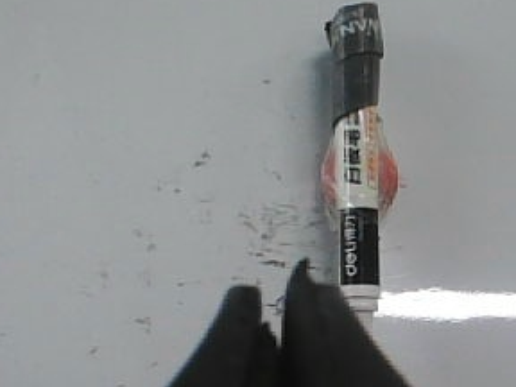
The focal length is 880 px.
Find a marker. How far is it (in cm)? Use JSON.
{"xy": [361, 171], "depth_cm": 32.4}
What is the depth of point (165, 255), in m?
0.345
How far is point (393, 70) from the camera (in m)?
0.360
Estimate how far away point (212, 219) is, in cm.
34.8
